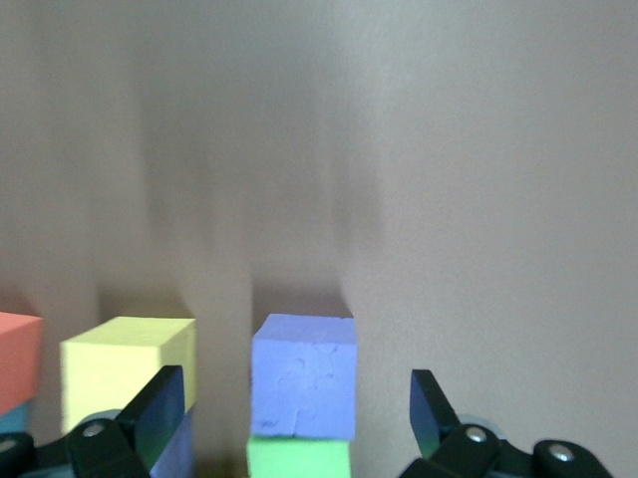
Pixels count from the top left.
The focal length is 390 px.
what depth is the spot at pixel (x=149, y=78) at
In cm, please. 27.5 centimeters from the camera.
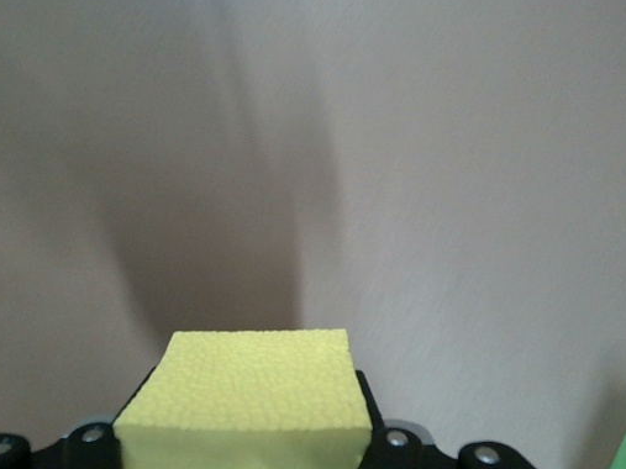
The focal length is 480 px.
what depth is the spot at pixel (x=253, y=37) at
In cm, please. 19.0 centimeters from the camera.
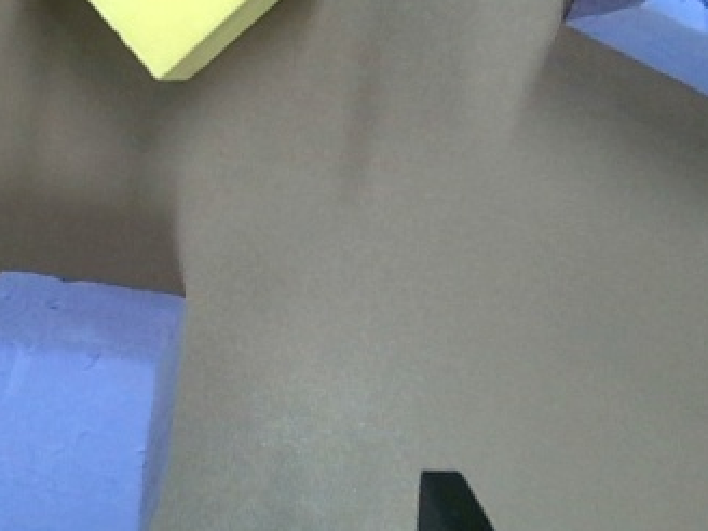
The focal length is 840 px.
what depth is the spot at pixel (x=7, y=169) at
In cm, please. 24.1 centimeters from the camera.
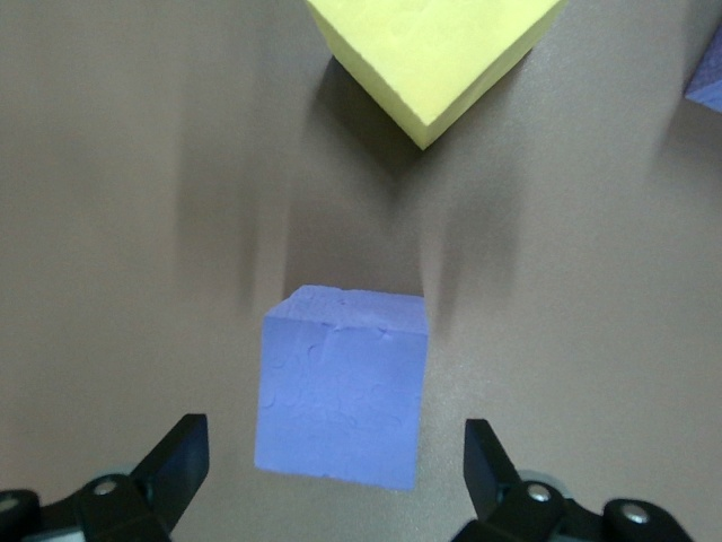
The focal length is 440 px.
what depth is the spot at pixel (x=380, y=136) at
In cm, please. 19.6 centimeters from the camera.
